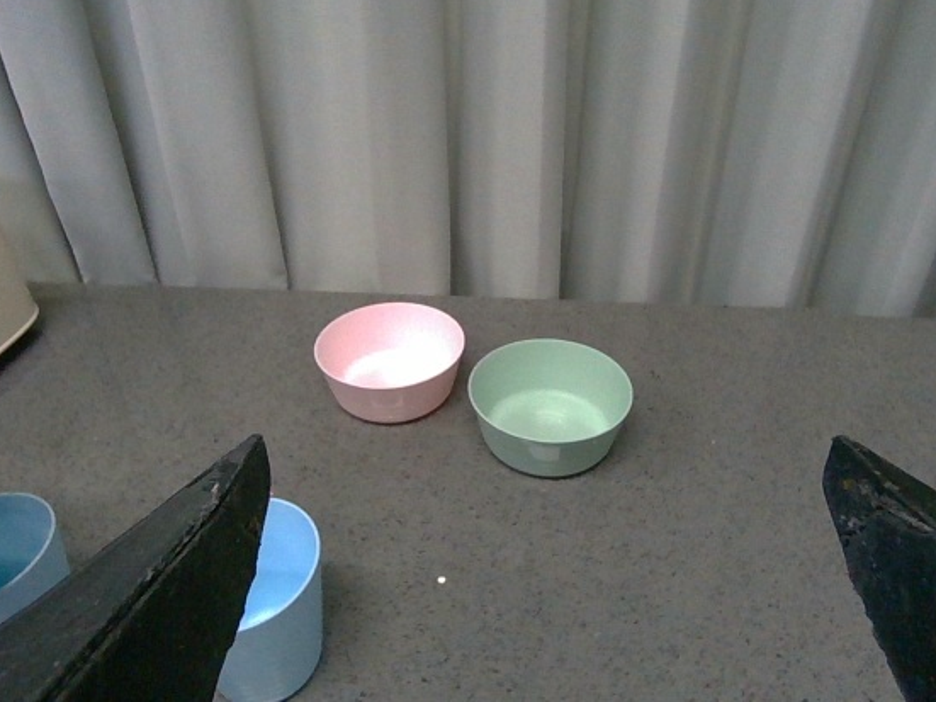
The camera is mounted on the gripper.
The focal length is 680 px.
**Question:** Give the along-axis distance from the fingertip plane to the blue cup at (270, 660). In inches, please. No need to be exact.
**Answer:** Around 4 inches forward.

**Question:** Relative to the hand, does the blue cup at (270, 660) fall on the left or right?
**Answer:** The blue cup at (270, 660)? left.

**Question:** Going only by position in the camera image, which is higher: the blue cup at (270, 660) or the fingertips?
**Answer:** In the camera image, the fingertips appear higher than the blue cup at (270, 660).

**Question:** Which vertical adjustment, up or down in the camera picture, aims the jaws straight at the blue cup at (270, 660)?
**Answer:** Looks like down.

